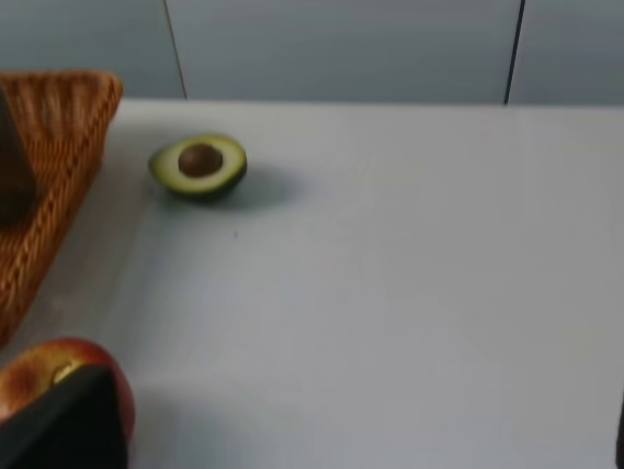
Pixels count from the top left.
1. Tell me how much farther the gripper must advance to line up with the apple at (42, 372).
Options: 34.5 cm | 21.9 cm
21.9 cm
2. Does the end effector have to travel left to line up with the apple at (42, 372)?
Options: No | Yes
Yes
